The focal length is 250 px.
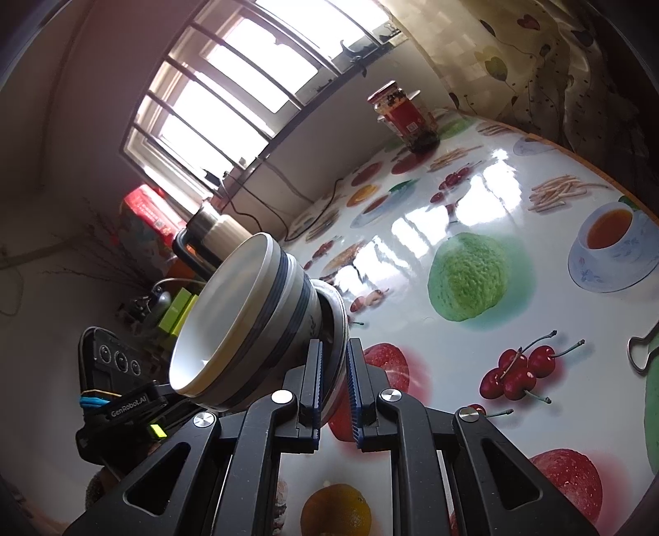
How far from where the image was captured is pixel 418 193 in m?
0.311

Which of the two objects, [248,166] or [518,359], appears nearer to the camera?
[518,359]

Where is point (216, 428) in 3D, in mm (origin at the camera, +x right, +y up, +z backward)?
(-34, -45, -61)

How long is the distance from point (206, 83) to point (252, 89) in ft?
0.561

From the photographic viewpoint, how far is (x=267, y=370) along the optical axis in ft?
0.353

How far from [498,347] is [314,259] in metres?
0.342

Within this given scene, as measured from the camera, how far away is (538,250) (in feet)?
0.440

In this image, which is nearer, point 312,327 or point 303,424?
point 303,424

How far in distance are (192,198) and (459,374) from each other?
3.445 feet

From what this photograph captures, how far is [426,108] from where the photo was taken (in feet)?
1.303

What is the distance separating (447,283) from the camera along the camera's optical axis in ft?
0.620

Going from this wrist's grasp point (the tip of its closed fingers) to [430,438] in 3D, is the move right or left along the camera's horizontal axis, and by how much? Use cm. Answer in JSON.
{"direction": "right", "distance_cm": 2.7}

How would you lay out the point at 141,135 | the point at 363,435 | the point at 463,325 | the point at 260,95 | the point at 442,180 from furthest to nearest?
1. the point at 141,135
2. the point at 260,95
3. the point at 442,180
4. the point at 463,325
5. the point at 363,435

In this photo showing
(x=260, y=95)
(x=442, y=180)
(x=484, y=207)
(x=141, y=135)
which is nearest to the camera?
(x=484, y=207)

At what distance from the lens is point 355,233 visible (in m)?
0.377

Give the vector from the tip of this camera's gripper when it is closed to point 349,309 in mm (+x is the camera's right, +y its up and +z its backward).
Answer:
(20, 6, -139)

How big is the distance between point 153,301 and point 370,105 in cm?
84.9

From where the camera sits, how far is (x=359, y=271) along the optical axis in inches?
11.86

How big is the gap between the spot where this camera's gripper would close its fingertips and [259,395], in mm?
44

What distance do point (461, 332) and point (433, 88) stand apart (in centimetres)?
63.8

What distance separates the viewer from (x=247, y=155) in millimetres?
703

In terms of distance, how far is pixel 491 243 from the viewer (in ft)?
0.568

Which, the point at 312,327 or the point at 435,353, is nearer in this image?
the point at 312,327

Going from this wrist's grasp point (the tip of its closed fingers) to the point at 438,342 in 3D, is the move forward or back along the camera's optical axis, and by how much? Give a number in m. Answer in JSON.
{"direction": "forward", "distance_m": 0.033}

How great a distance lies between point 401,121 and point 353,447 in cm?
45.0

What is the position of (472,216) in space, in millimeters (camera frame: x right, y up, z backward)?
(136, 60, -207)

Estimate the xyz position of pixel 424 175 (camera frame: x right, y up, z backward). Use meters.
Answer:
(0.140, 0.154, -0.332)
